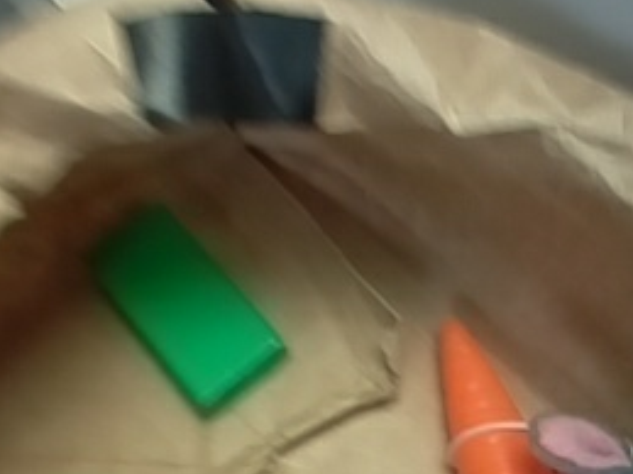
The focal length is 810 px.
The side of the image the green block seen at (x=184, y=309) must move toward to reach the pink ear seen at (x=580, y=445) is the right.
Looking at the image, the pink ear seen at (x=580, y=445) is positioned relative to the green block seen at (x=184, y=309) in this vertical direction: down.
